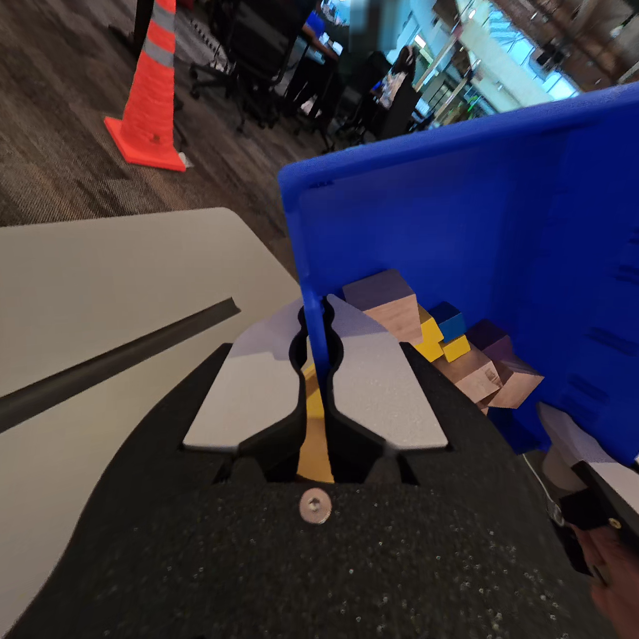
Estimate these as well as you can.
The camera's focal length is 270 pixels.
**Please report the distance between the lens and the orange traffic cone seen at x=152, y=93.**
about 121.6 cm

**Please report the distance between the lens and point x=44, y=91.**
about 125.9 cm

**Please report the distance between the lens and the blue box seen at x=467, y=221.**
about 17.9 cm

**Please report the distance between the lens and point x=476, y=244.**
about 18.8 cm

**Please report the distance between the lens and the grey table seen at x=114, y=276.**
about 28.8 cm

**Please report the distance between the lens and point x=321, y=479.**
about 29.6 cm

